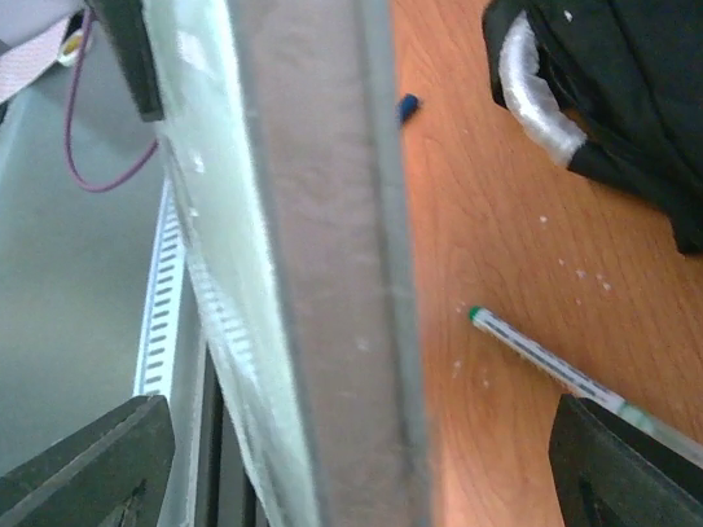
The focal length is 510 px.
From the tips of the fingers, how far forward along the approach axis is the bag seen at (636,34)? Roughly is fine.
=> The bag seen at (636,34): 22 centimetres.
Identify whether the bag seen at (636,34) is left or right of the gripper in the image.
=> Going by the photo, right.
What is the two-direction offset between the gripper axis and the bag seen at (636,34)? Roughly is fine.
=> The gripper should go 14 centimetres right and 6 centimetres up.
